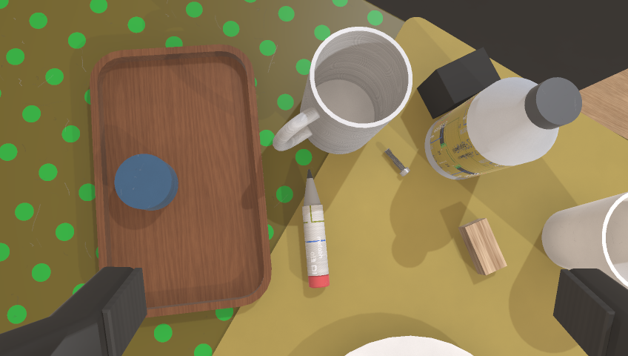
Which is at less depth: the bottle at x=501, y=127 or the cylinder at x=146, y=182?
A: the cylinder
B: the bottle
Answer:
B
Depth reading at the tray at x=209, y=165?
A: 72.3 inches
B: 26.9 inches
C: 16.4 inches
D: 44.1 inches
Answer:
C
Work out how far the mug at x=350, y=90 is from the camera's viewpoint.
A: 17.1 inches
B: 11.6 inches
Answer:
A
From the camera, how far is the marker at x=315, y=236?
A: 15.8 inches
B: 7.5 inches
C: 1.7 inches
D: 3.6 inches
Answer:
A
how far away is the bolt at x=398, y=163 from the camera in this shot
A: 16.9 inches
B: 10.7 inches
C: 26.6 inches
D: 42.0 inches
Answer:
A
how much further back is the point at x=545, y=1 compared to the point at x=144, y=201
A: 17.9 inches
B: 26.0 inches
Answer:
A
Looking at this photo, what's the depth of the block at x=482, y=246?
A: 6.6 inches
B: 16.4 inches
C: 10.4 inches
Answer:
B
